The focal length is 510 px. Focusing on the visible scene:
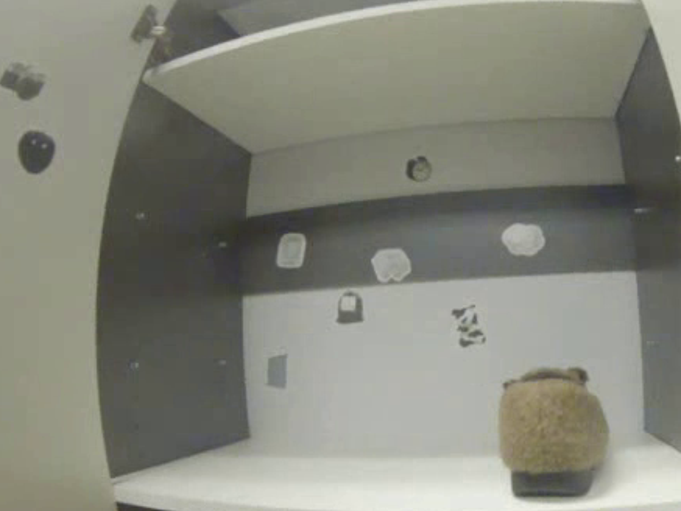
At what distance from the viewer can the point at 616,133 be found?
0.539 m

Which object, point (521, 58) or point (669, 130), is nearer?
point (669, 130)

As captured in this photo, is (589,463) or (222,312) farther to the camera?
(222,312)

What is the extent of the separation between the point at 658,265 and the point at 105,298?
51.1 centimetres

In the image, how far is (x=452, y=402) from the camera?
529 millimetres

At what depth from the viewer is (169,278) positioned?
1.708 ft

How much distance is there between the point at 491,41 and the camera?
438mm

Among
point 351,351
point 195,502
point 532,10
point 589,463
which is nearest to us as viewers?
point 589,463

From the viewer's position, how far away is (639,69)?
1.340 ft

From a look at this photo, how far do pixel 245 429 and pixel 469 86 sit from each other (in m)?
0.540

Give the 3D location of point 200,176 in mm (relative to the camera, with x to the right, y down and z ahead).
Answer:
(-176, -114, 596)

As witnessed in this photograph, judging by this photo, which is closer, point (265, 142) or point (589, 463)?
point (589, 463)

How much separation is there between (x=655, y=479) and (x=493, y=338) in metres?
0.283

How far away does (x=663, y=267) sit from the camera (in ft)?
1.265

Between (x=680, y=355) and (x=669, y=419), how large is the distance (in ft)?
0.266

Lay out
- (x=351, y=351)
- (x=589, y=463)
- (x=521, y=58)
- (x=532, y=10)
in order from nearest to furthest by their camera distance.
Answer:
(x=589, y=463)
(x=532, y=10)
(x=521, y=58)
(x=351, y=351)

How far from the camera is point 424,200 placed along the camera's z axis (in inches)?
23.69

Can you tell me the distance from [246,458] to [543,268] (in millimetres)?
405

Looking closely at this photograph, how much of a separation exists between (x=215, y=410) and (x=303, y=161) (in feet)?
1.238

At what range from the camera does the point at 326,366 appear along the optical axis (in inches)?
23.42

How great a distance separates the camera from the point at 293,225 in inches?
25.90

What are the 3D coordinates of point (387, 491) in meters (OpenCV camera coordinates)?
(0.027, 0.195, 0.329)

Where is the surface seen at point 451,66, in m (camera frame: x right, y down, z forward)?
(0.100, -0.233, 0.491)
